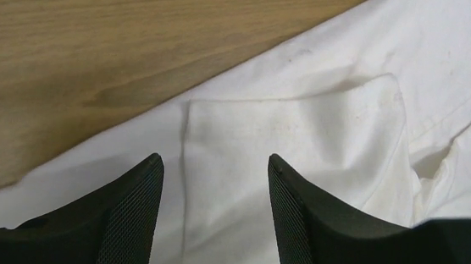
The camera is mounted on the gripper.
The left/right gap between the gripper fingers and the white cloth at pixel (425, 32) measures 7 inches to the right.
Only counting the approach direction, the white cloth at pixel (425, 32) is forward of the fingertip plane by 6 inches.
